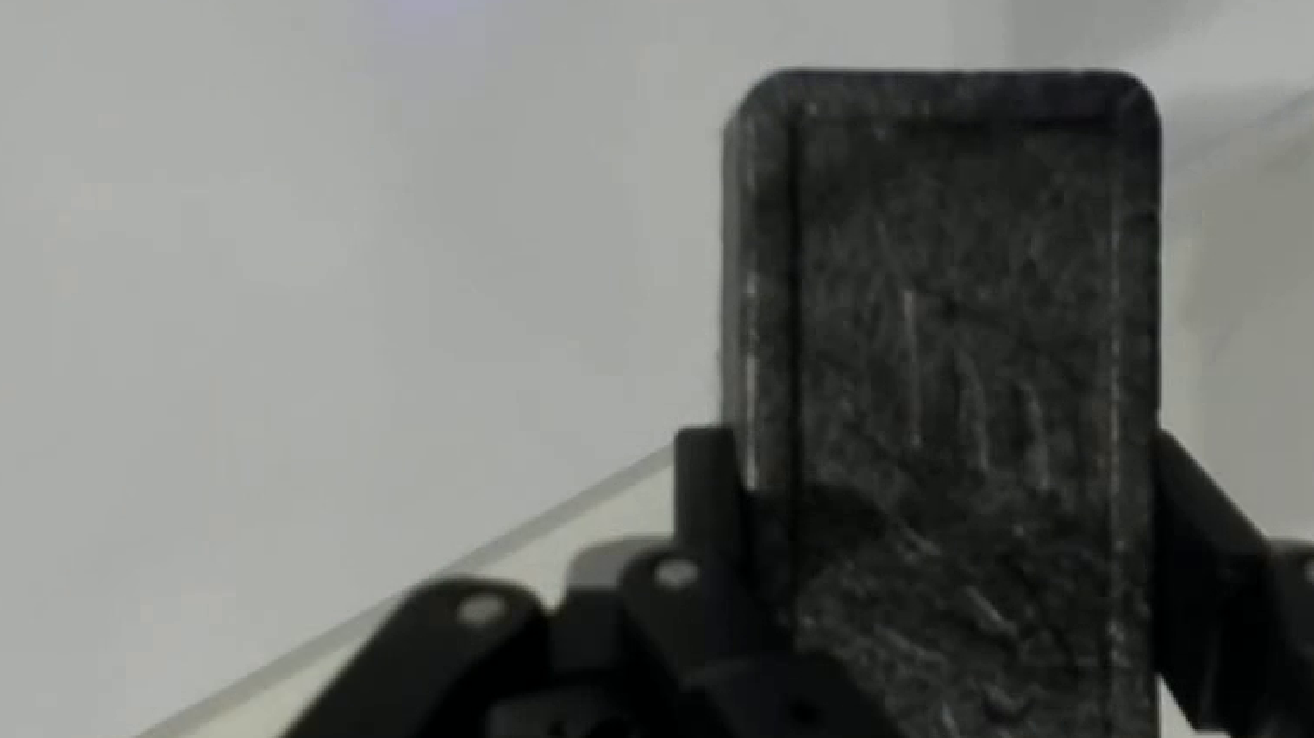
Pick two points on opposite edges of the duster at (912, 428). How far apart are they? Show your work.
Physical span ≈ 4.9 cm
Endpoints: (730, 428), (1156, 428)
Span in pixels = 1156 - 730 = 426 px
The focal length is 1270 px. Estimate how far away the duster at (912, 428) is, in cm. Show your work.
Depth = focal length * physical span / span in pixels = 1270 * 4.9 / 426 = 14.6 cm
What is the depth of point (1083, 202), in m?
0.147
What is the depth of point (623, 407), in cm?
29.4
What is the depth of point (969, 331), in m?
0.145
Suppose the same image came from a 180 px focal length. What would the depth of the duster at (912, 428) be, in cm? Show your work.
Depth = focal length * physical span / span in pixels = 180 * 4.9 / 426 = 2.1 cm
